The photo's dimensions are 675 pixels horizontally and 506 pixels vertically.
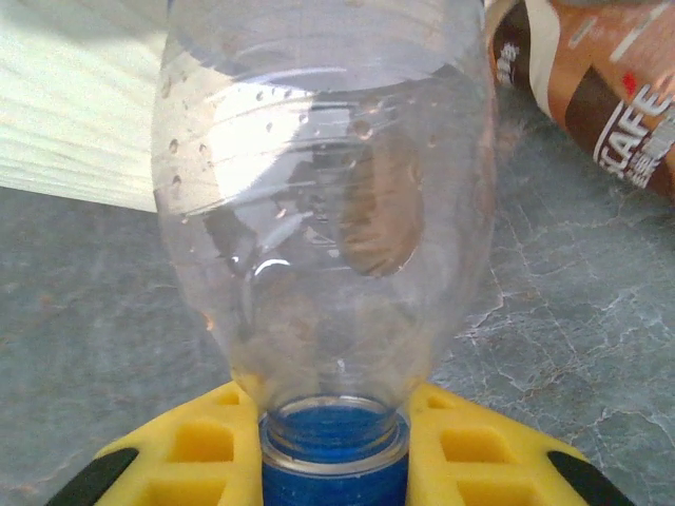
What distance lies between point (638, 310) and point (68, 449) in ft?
1.242

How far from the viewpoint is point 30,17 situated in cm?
12.8

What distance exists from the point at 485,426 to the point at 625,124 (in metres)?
0.116

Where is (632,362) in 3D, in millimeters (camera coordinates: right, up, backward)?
(115, -45, -161)

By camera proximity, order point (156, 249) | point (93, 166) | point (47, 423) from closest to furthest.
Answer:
1. point (93, 166)
2. point (156, 249)
3. point (47, 423)

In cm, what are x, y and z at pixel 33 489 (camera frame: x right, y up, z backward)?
(-24.2, -18.8, -32.1)

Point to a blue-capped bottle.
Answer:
[326,211]

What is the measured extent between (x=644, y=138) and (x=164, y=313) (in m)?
0.278

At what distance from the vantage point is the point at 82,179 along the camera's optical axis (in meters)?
0.201

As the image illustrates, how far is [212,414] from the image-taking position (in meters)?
0.070

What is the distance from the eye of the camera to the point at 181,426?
0.219ft

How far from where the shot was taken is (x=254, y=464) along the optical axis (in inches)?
2.33

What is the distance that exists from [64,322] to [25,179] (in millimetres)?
185

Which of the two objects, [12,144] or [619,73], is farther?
[12,144]

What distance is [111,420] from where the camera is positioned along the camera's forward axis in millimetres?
292

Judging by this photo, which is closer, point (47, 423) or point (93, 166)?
point (93, 166)

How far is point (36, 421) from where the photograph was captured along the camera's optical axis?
33.2 cm

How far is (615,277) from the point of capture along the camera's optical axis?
168 mm
